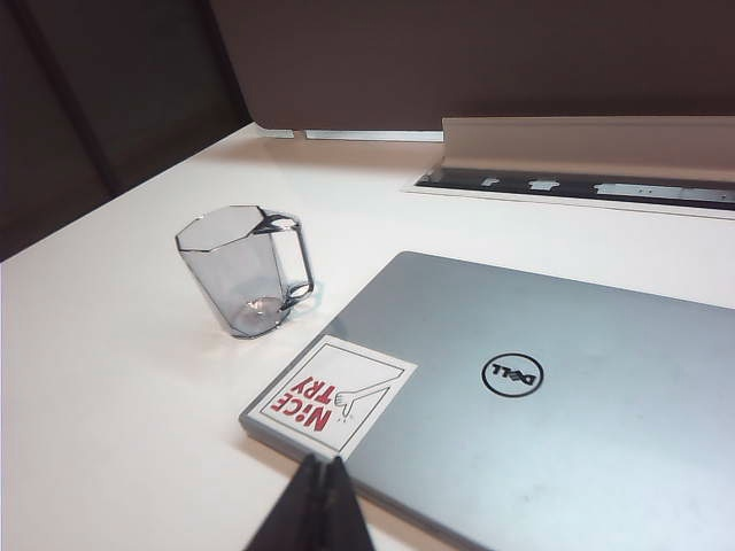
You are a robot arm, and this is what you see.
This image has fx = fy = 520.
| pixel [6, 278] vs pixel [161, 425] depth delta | 30.3 centimeters. |
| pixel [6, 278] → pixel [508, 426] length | 71.7 centimeters. |
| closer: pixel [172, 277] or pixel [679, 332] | Pixel [679, 332]. |
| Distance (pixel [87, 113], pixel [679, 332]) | 292.8 centimeters. |
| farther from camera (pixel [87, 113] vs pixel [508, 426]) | Pixel [87, 113]. |
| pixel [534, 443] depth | 30.6 centimeters. |
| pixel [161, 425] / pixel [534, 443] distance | 28.6 centimeters. |
